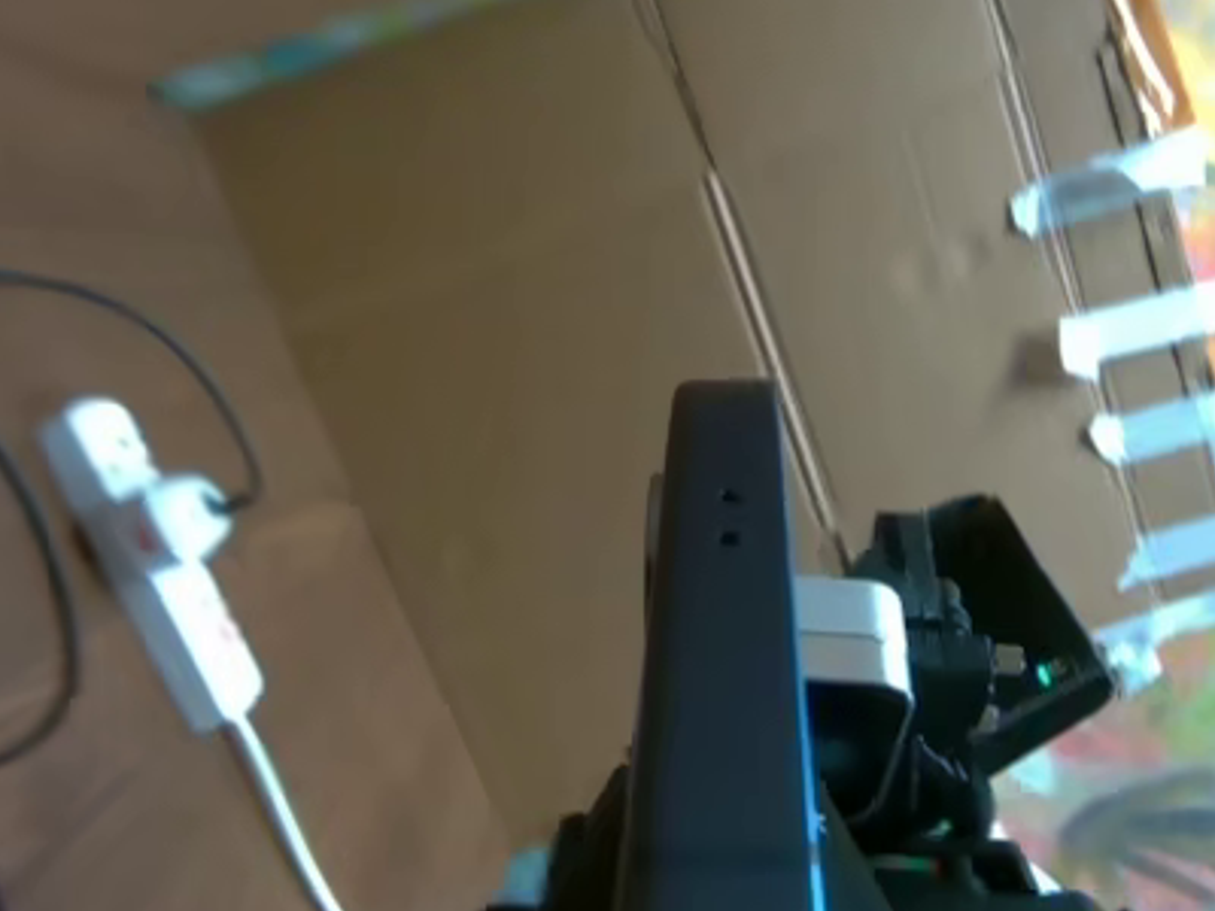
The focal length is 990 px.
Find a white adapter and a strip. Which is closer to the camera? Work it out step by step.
White adapter: at (153, 514), depth ~ 54.8 cm
Strip: at (1125, 329), depth ~ 97.5 cm
Comparison: 54.8 < 97.5
Closer to the camera: white adapter
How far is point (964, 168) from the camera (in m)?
0.939
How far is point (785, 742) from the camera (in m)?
0.072
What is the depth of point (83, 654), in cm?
52.5
